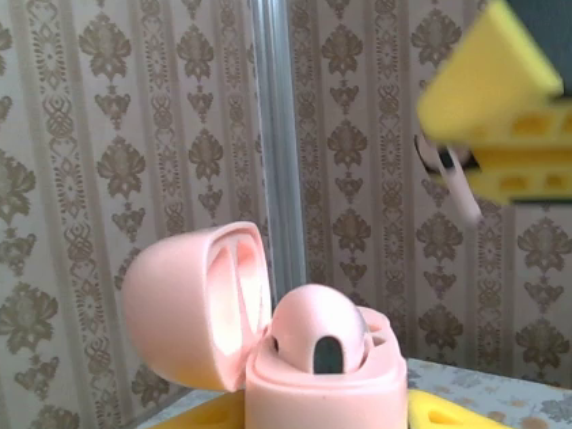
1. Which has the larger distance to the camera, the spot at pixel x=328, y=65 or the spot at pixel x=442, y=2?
The spot at pixel x=328, y=65
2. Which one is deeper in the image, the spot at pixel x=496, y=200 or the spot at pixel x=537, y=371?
The spot at pixel x=537, y=371
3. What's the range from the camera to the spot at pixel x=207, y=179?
29.5 inches
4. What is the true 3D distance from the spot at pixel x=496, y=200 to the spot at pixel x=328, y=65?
25.6 inches
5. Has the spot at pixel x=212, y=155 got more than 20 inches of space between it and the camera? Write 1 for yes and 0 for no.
1
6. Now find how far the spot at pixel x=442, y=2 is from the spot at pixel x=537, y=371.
19.9 inches
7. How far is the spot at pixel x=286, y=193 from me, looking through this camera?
33.7 inches
